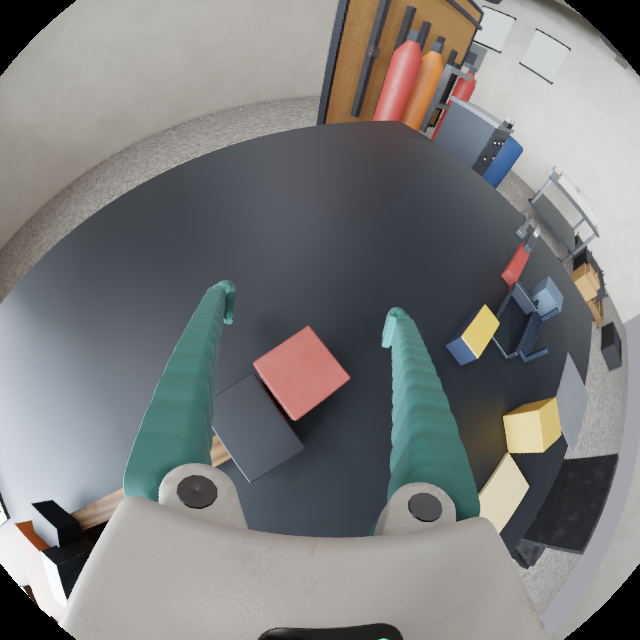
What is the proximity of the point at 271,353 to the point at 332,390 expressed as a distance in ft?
0.263

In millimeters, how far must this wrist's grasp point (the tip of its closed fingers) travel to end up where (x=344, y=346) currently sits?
98

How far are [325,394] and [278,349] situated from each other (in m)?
0.073

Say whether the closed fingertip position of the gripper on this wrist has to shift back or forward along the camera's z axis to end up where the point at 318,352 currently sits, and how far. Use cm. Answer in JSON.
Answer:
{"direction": "back", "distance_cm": 2.5}

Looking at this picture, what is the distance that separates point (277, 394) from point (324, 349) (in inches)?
2.94

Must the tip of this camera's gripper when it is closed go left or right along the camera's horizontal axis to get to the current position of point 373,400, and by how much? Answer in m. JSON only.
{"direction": "right", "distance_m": 0.091}

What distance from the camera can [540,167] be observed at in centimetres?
276.7

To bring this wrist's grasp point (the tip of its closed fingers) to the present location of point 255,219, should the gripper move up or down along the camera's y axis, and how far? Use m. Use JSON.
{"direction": "up", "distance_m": 0.194}

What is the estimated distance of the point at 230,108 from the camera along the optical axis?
254.6 cm

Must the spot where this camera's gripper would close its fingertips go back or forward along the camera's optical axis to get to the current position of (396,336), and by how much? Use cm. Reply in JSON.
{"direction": "back", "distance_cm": 6.5}

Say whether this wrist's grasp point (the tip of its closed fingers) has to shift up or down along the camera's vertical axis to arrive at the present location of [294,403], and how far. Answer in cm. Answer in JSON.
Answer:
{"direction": "down", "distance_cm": 10.1}

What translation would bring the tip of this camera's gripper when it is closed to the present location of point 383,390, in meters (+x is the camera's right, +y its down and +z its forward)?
(0.108, 0.118, 0.047)

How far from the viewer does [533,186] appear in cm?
316.5

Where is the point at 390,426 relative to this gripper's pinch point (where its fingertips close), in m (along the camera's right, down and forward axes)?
(0.117, 0.170, 0.025)

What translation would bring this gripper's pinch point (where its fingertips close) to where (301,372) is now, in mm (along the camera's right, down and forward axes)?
(-9, 69, -37)

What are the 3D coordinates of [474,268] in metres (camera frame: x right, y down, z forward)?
(0.371, -0.124, 0.491)

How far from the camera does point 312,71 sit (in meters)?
2.601

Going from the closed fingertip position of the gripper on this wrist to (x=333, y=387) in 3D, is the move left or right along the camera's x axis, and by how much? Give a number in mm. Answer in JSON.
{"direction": "right", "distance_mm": 27}

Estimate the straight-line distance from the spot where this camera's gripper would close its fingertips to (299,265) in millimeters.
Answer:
146

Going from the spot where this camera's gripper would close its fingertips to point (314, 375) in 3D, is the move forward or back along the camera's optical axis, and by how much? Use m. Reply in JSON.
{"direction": "back", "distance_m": 0.037}
